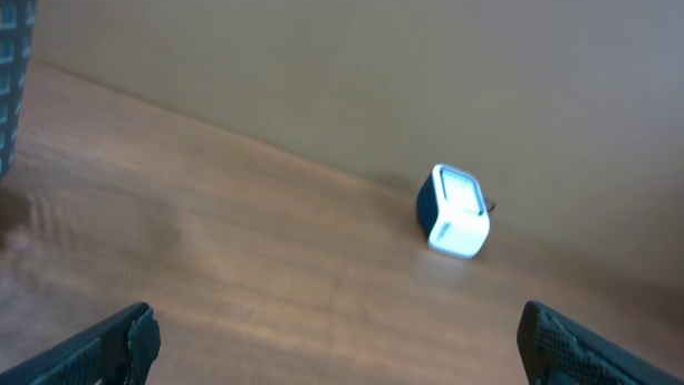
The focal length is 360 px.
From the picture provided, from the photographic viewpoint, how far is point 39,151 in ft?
1.233

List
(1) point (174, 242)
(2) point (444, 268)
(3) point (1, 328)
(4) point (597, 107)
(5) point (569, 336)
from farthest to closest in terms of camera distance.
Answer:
1. (4) point (597, 107)
2. (2) point (444, 268)
3. (1) point (174, 242)
4. (3) point (1, 328)
5. (5) point (569, 336)

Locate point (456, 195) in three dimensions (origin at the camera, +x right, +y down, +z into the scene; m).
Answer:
(0.173, 0.005, 0.546)

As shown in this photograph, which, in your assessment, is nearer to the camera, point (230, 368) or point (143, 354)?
point (143, 354)

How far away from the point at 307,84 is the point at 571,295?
0.544 metres

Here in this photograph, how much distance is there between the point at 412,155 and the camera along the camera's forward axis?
0.641m

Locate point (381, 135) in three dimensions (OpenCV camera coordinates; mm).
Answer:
(67, -97, 622)

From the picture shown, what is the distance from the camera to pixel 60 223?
12.15 inches

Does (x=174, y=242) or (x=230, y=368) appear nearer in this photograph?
(x=230, y=368)

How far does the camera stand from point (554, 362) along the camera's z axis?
0.264 feet

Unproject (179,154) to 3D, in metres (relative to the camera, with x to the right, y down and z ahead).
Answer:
(-0.216, -0.050, 0.477)

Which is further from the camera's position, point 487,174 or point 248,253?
point 487,174

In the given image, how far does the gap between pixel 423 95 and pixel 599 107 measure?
30.4 cm

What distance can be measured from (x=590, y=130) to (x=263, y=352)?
25.48 inches

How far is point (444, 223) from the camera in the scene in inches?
20.31

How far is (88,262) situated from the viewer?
0.287 metres

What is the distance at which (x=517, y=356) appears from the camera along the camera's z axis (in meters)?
0.400

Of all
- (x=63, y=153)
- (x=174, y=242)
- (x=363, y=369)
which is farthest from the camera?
(x=63, y=153)

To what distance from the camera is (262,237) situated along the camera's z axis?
40.1cm

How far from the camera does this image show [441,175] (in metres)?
0.564

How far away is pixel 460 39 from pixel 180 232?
0.479 metres

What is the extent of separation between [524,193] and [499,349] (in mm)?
375

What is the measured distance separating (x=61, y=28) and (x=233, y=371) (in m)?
0.562
